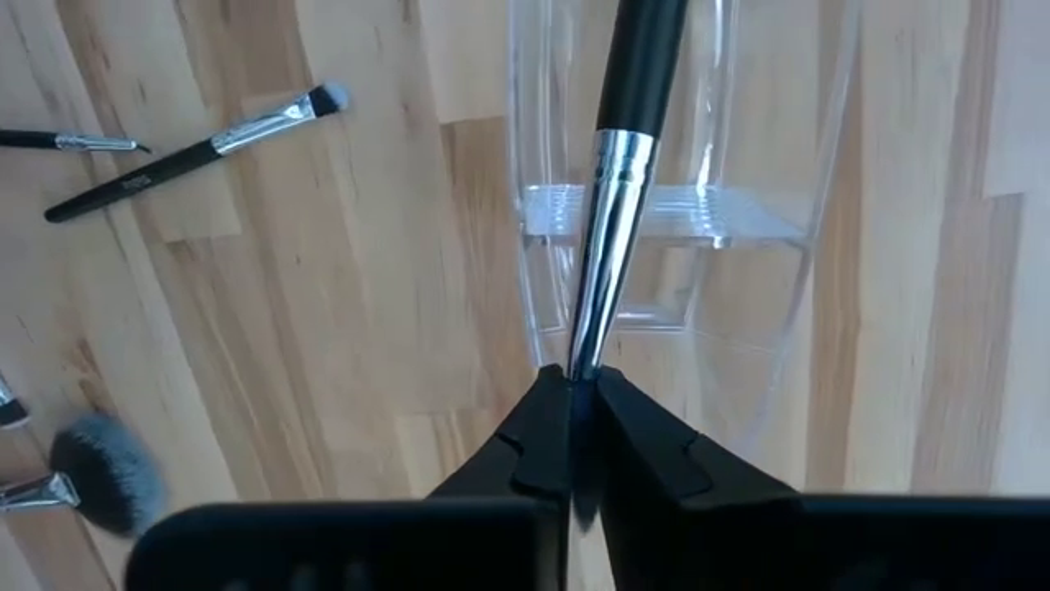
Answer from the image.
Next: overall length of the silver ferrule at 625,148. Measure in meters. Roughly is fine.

0.05 meters.

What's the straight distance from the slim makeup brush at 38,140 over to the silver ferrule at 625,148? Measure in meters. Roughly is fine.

0.24 meters.

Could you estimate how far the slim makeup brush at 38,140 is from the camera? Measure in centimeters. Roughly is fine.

20 centimeters.

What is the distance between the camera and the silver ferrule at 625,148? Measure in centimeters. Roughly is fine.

9 centimeters.

